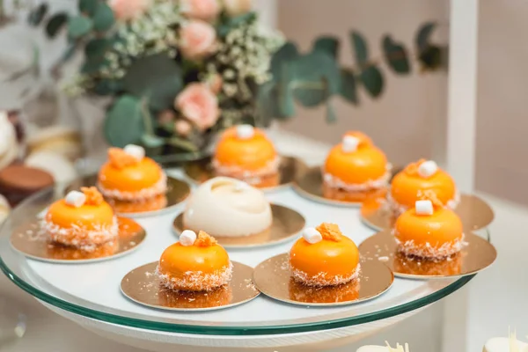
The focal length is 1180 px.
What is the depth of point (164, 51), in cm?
121.5
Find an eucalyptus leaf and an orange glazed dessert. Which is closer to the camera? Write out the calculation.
Eucalyptus leaf: at (155, 80), depth ≈ 121.5 cm
Orange glazed dessert: at (194, 264), depth ≈ 88.2 cm
Depths: 88.2 < 121.5
Closer: orange glazed dessert
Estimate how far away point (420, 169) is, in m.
1.009
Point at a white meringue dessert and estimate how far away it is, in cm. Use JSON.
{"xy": [227, 209], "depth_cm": 98.3}
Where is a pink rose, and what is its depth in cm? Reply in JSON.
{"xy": [198, 106], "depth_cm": 121.9}
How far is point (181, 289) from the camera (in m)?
0.890
